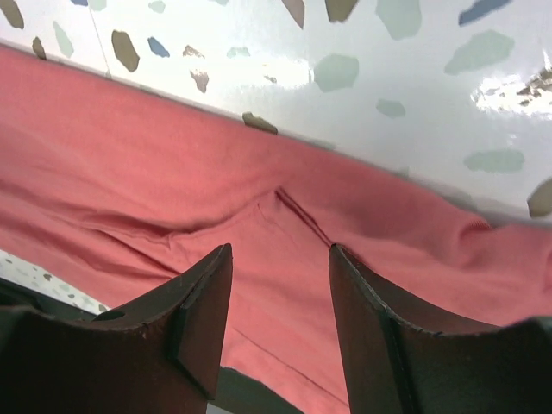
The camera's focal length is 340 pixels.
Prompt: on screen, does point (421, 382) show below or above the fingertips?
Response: below

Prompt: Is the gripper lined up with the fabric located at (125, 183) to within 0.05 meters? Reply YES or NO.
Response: NO

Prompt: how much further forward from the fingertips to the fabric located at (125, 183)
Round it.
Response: 8 centimeters

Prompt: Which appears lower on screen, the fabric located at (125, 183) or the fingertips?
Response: the fingertips

